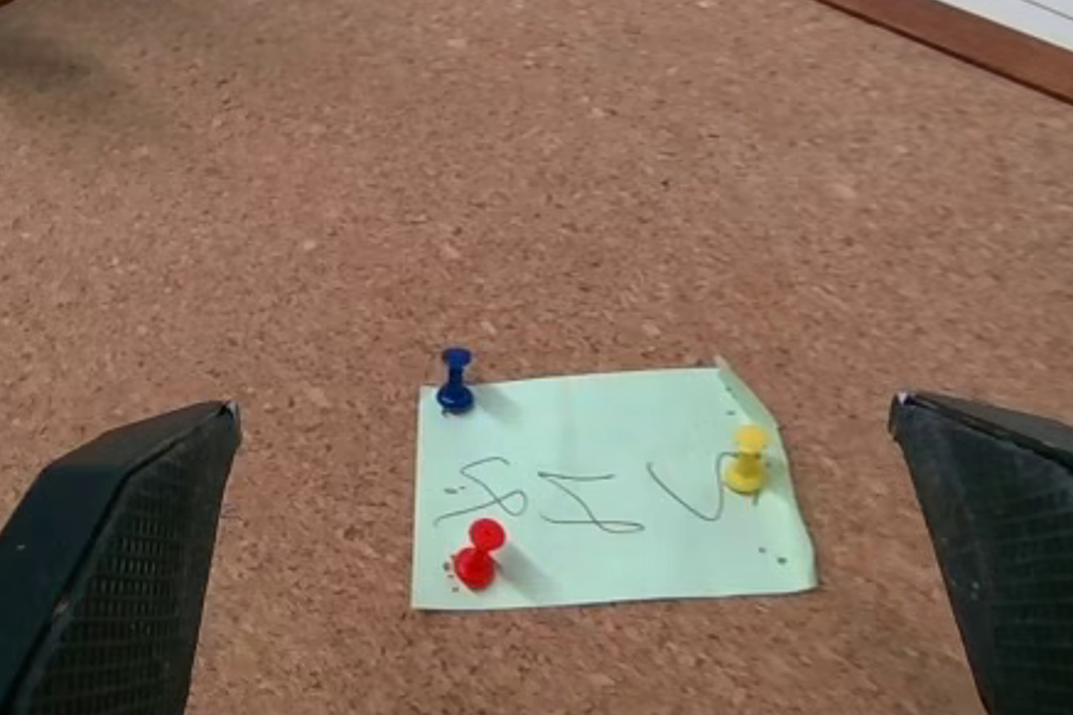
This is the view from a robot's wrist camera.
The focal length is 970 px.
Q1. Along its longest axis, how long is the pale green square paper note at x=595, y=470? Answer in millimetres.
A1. 72 millimetres.

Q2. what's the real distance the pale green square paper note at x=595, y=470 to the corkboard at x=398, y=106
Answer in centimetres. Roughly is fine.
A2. 13 centimetres.

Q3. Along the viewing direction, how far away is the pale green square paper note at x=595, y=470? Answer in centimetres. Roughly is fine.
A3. 19 centimetres.

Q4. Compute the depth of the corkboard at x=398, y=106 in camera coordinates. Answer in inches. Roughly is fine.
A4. 11 inches.

